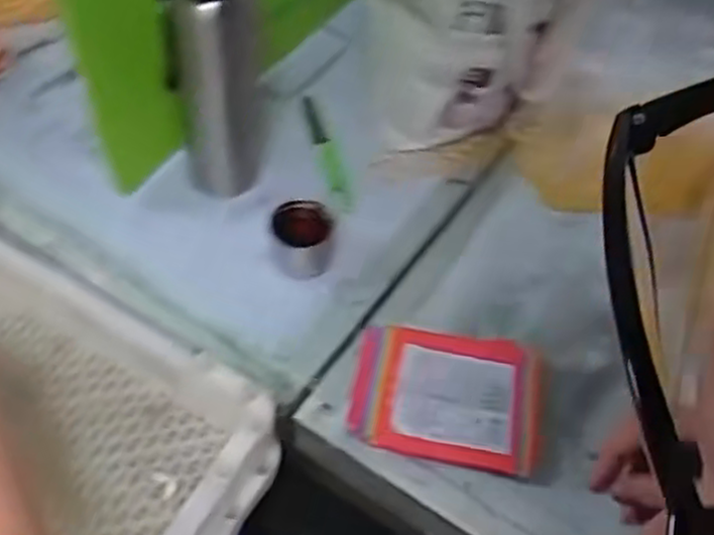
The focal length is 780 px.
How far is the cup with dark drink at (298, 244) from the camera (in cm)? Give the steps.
Edges: (302, 199), (302, 279)
Actual span ≈ 7.6 cm
Span in pixels = 279 - 199 = 80 px
Distance = focal length * actual span / span in pixels = 780 * 7.6 / 80 = 74.1 cm
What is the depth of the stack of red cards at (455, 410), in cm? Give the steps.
Edges: (351, 387), (540, 415)
Actual span ≈ 15.7 cm
Span in pixels = sqrt((540 - 351)^2 + (415 - 387)^2) = 191 px
Distance = focal length * actual span / span in pixels = 780 * 15.7 / 191 = 64.1 cm
